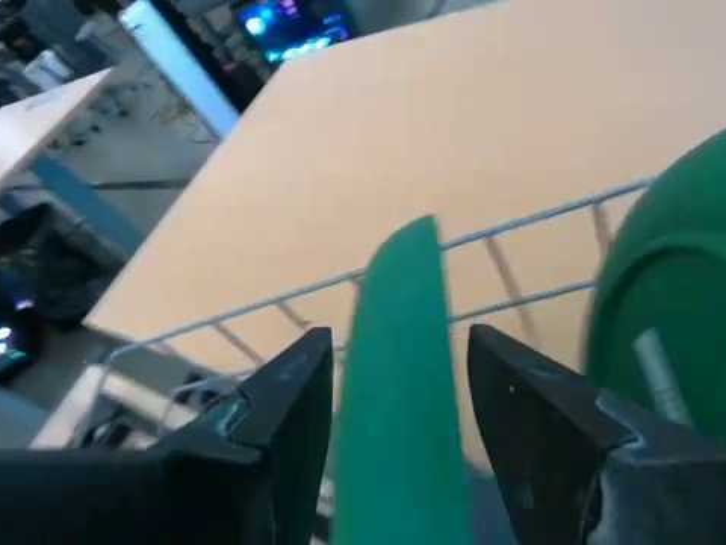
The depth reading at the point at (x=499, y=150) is 57 cm.
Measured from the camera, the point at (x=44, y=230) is 222 cm away.
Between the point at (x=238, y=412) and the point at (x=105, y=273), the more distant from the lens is the point at (x=105, y=273).
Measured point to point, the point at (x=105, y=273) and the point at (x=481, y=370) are 268 cm apart.
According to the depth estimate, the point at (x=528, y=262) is 46 cm from the camera.
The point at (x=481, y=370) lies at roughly 10 cm from the camera.
